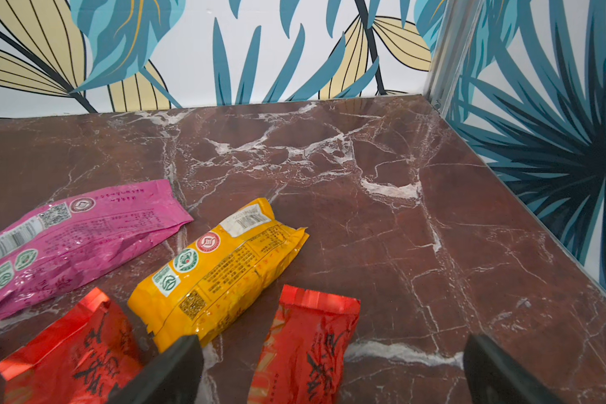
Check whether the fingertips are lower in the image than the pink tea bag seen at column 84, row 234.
yes

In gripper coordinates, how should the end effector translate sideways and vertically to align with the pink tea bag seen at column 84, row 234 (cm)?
17.7cm left, 2.7cm down

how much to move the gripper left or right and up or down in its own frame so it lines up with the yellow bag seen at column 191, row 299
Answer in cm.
8.7cm left, 4.5cm down

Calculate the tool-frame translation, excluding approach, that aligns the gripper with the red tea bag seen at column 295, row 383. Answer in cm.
1.9cm left, 6.2cm down

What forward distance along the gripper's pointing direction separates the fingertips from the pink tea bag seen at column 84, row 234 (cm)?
10.0cm

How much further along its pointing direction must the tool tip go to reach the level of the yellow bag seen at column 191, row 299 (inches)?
2.4in

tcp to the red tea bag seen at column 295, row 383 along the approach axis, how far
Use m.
0.025m

